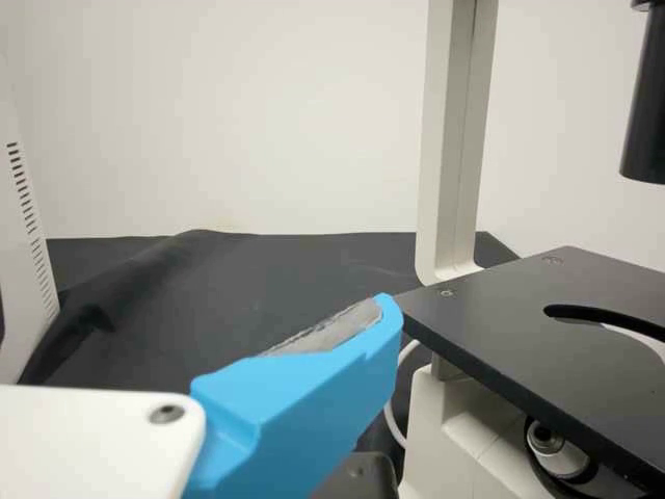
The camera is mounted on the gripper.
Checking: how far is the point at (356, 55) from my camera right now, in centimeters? roughly 87.5 centimeters
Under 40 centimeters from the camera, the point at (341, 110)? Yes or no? no
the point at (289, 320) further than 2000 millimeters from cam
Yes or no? no
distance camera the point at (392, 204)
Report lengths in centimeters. roughly 97.3 centimeters
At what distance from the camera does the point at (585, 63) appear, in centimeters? roughly 82.4 centimeters
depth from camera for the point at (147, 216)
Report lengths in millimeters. roughly 1035 millimeters
